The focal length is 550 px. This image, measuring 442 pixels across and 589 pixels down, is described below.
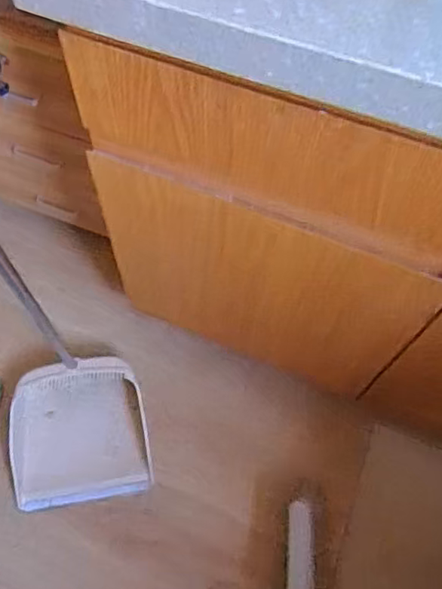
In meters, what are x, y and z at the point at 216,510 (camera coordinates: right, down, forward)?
(-0.010, 0.371, 1.007)

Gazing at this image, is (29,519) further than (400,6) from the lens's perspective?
Yes

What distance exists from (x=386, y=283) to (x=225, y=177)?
22.0 cm

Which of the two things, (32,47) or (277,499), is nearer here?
(32,47)

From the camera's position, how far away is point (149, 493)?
1020mm

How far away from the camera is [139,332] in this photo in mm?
1138

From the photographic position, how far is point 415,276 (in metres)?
0.606

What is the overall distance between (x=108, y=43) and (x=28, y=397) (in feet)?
2.398

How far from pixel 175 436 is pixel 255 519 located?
20.2 cm

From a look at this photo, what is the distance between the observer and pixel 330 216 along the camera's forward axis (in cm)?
58.4

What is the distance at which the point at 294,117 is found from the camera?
0.476 meters

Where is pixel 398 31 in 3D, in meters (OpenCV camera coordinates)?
(0.125, -0.186, 0.380)

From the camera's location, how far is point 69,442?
3.397ft

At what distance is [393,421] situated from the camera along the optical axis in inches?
42.03

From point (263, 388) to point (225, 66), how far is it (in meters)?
0.764

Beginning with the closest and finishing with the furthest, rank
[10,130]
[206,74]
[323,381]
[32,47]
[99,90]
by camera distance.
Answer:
1. [206,74]
2. [99,90]
3. [32,47]
4. [10,130]
5. [323,381]

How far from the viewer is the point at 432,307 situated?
634mm

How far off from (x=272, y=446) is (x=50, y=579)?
439 millimetres

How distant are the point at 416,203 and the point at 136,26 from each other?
295 millimetres

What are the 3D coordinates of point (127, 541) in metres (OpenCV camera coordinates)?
(-0.164, 0.421, 0.992)

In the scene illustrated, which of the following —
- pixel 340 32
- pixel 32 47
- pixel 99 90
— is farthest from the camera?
pixel 32 47

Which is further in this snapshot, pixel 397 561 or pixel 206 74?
pixel 397 561

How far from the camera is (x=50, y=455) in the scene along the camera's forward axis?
102.8 cm
